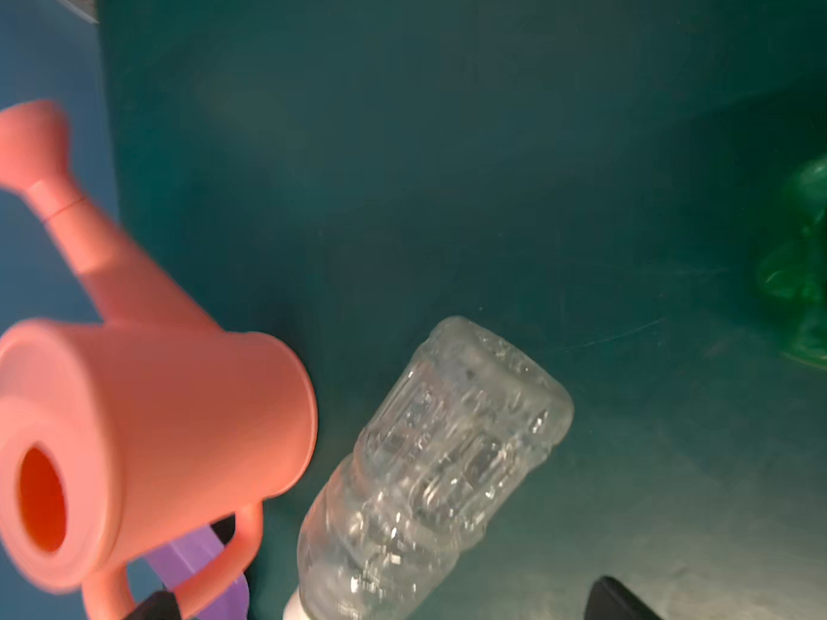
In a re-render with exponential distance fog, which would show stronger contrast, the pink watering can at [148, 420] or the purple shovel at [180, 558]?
the pink watering can
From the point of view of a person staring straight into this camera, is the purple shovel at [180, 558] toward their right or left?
right
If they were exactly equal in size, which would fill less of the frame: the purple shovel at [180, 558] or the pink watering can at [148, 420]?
the purple shovel
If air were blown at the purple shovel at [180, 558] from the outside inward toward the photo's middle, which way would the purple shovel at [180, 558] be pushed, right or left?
right
